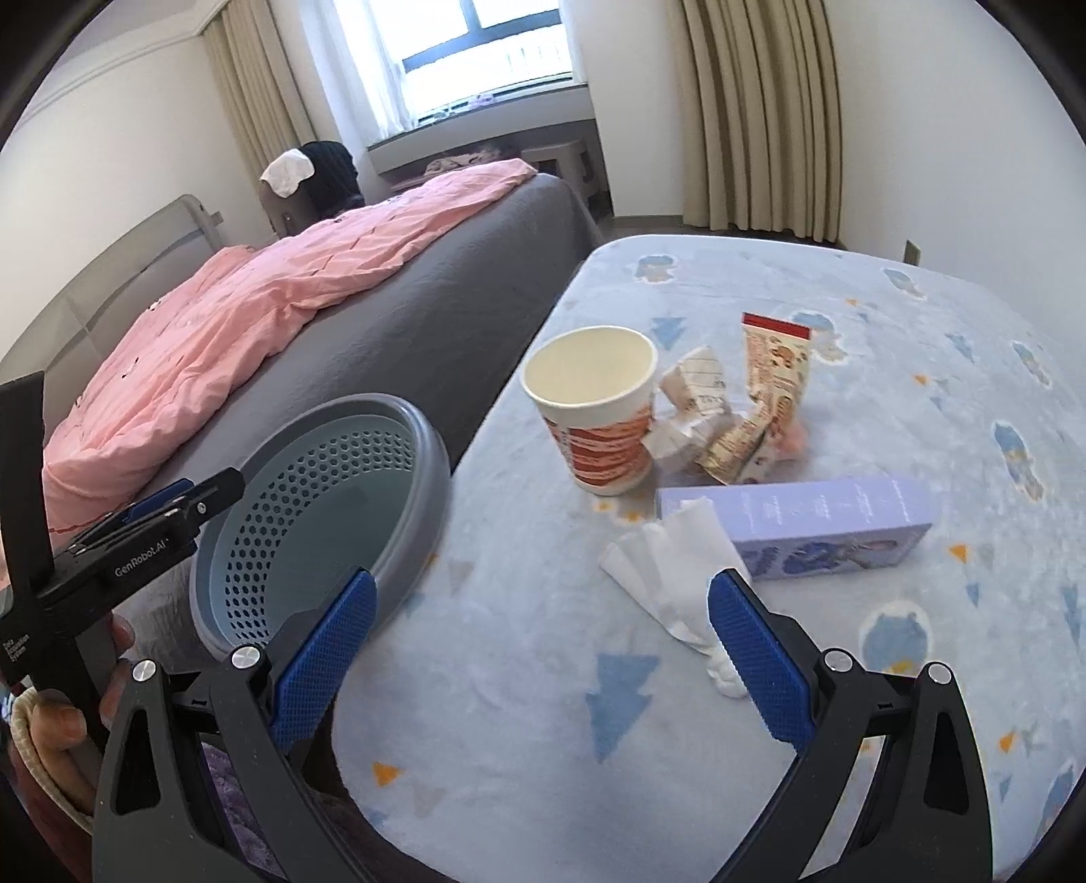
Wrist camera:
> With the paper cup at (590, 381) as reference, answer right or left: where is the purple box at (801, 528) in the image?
Right
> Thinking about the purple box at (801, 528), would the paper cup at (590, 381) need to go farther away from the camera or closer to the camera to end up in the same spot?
Closer
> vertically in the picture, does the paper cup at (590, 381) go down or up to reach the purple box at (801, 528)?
Down
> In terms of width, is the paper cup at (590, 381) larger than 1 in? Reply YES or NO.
YES
